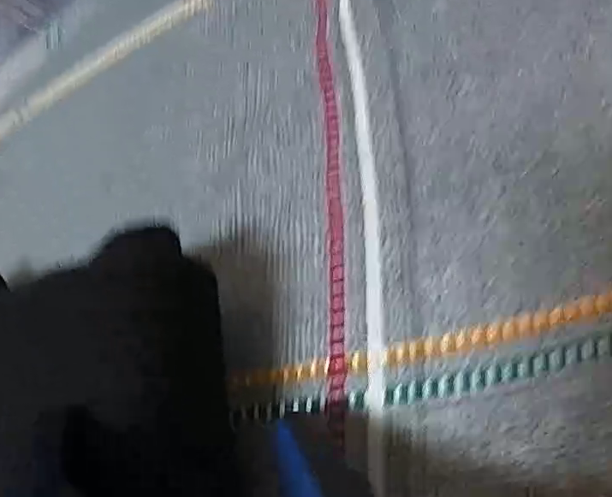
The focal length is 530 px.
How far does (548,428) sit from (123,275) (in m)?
0.111

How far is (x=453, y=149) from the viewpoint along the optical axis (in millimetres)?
142

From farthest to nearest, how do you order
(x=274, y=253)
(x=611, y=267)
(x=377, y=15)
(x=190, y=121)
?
(x=190, y=121) → (x=377, y=15) → (x=274, y=253) → (x=611, y=267)

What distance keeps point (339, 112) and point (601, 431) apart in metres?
0.119

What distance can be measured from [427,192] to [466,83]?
0.125 ft

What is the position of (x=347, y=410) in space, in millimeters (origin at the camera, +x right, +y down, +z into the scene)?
(11, 40, 127)

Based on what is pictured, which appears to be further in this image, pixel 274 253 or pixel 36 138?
pixel 36 138

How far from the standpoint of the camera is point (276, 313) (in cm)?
14.8

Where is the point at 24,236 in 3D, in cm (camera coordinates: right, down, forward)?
(-13.7, -0.7, 23.2)

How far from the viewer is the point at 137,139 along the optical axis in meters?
0.216

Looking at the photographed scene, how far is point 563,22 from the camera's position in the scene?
139mm

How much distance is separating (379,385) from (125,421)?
63mm

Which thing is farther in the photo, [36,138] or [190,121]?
[36,138]

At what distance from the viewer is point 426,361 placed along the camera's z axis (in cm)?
12.3

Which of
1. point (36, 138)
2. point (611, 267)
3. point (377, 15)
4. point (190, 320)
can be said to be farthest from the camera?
point (36, 138)

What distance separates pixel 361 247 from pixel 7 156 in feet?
0.832

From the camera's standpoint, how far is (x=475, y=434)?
0.112 m

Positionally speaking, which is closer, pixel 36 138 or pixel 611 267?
pixel 611 267

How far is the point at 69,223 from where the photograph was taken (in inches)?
8.48

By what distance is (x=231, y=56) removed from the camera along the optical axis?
208 millimetres

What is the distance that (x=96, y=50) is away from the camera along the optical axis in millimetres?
292

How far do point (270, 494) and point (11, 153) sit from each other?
268 millimetres

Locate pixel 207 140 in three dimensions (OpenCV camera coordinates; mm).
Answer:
(-36, -40, 191)
